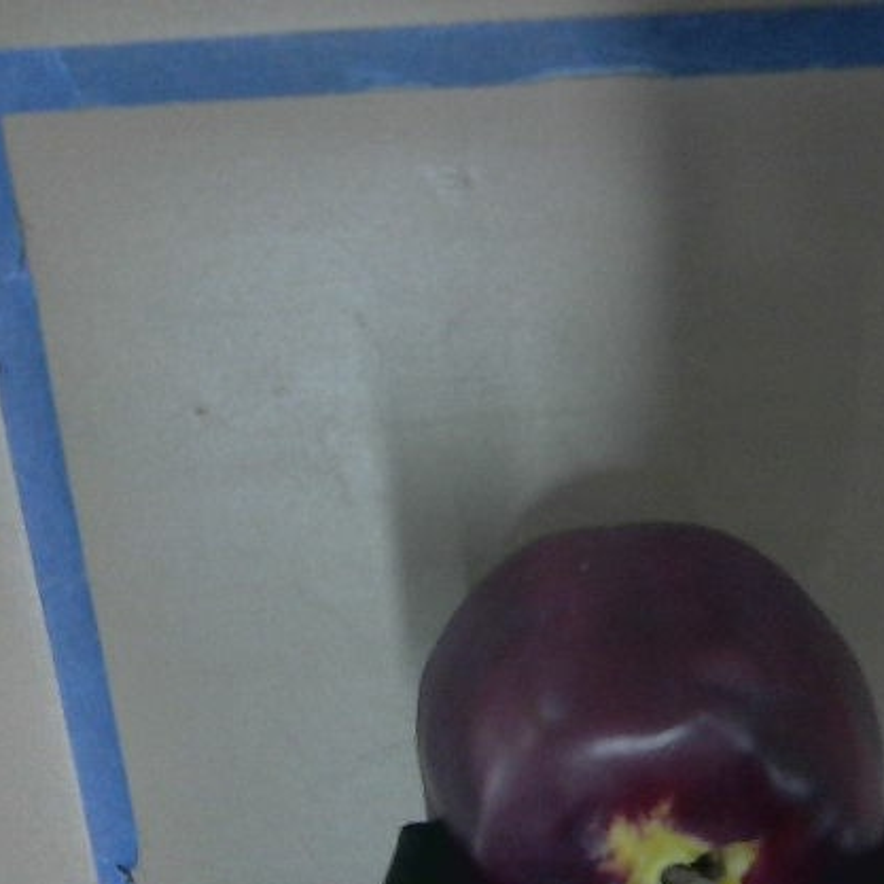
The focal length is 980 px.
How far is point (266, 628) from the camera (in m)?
0.19
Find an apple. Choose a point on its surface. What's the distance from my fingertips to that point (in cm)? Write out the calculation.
Where the fingertips would meet: at (654, 865), depth: about 16.0 cm
Apple: at (649, 753), depth: about 12.8 cm
Forward = object depth - fingertip depth = 12.8 - 16.0 = -3.2 cm
Right of the fingertips: about -0.3 cm
Down from the fingertips: about -2.6 cm
Straight-line distance = sqrt(forward^2 + right^2 + down^2) = sqrt((-3.2)^2 + (-0.3)^2 + (-2.6)^2) = 4.1 cm
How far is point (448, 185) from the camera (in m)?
0.17
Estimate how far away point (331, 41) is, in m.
0.16
